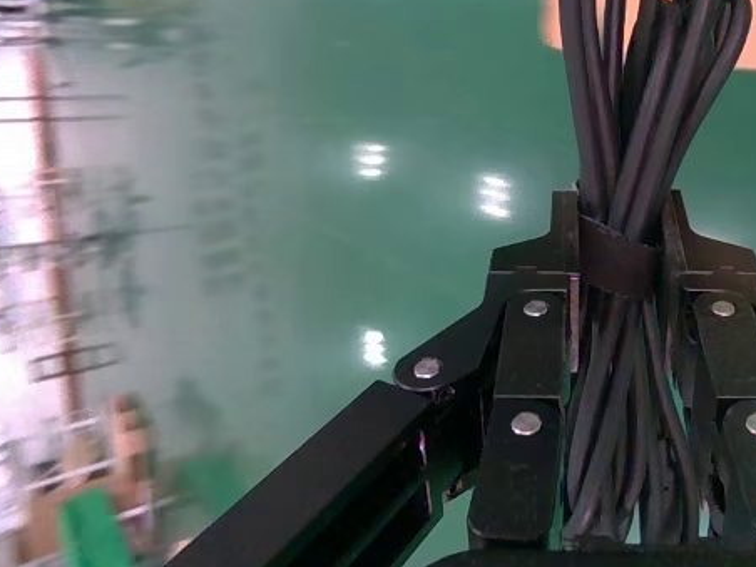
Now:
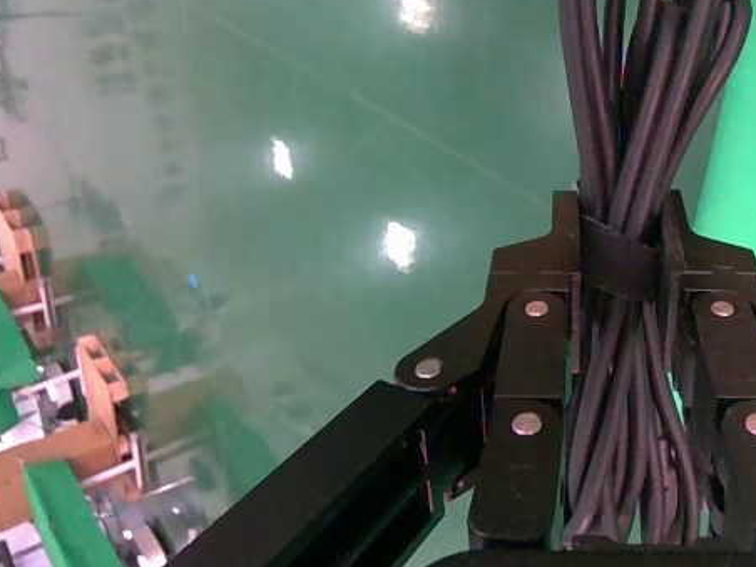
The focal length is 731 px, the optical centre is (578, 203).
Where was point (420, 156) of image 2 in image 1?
hidden
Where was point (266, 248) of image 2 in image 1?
hidden
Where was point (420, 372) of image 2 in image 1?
on the gripper
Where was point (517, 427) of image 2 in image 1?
on the gripper
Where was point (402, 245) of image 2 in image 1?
hidden
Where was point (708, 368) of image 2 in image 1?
on the gripper
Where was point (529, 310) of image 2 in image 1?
on the gripper
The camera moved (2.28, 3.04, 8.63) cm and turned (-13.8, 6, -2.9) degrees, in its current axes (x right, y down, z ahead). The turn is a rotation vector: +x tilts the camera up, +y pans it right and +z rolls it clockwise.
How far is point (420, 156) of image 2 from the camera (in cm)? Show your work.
Match in image 1: hidden, so can't triangulate
Depth ≈ 59.4 cm
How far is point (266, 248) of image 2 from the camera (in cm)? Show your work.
Match in image 1: hidden, so can't triangulate
Depth ≈ 84.1 cm
